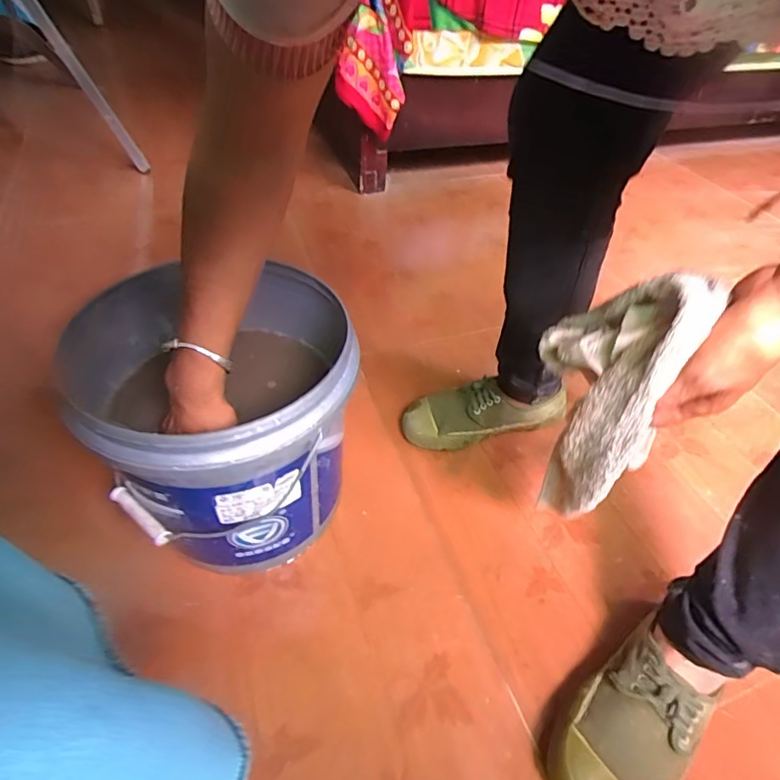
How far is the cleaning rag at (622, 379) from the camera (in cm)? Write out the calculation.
Edges: (680, 272), (555, 511)
Real size ≈ 22.2 cm
Apparent size = sqrt((680 - 555)^2 + (511 - 272)^2) = 270 px
Focal length ≈ 500 px
Distance from the camera = focal length * real size / apparent size = 500 * 22.2 / 270 = 41.1 cm
